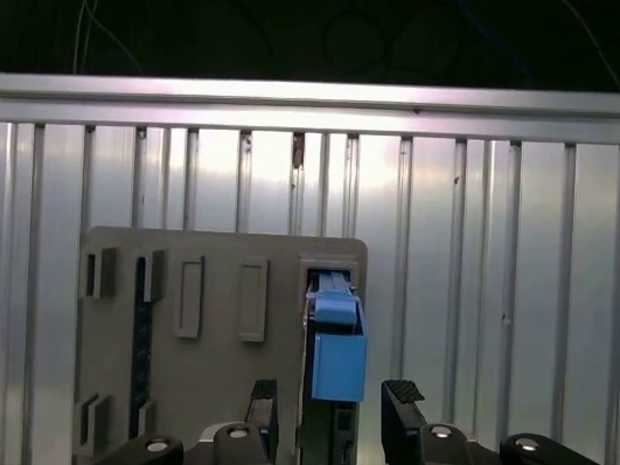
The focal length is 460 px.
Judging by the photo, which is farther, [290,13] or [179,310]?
[290,13]

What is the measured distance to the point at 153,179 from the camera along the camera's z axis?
34.6 centimetres

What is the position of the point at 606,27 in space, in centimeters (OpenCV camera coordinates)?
(74.0, -51.1, 114.3)

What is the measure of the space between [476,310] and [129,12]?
1.194 meters

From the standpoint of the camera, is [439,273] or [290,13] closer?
[439,273]

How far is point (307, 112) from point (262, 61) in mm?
893

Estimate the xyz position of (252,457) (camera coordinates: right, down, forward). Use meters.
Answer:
(-0.013, 0.050, 0.103)

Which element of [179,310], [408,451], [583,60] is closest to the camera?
[408,451]

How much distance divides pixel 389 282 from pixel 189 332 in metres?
0.149

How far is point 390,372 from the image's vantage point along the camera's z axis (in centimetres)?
34.3

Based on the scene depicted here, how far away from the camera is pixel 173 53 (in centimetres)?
116.6

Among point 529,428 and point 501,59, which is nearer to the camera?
point 529,428

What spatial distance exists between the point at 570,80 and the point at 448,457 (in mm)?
1288

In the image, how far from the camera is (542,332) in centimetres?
34.3

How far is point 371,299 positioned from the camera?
1.125 feet

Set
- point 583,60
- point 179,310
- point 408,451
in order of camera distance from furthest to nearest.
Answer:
point 583,60, point 179,310, point 408,451

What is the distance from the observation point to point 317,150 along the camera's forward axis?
34.3 centimetres

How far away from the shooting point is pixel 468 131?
34.0 centimetres

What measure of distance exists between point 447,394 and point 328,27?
1028mm

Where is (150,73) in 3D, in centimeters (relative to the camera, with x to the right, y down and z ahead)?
(-41.2, -41.1, 117.1)

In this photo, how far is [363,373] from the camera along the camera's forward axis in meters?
0.185

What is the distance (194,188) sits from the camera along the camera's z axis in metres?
0.347

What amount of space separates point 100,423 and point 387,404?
0.263 meters
